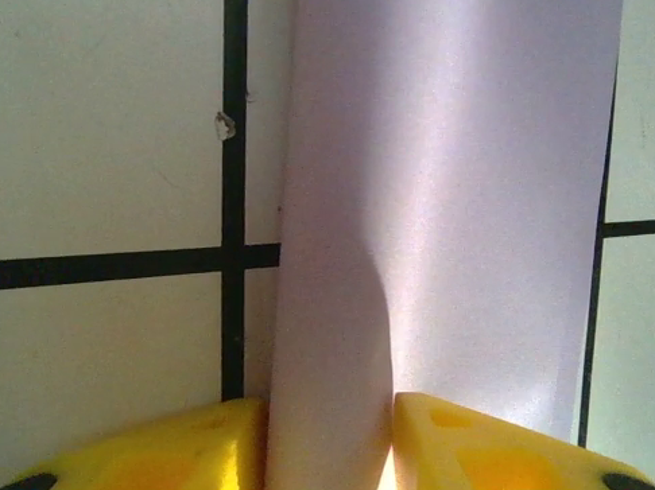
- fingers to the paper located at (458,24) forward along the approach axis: 3.6 centimetres
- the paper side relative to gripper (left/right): Right
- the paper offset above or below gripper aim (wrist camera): 6.1 centimetres up
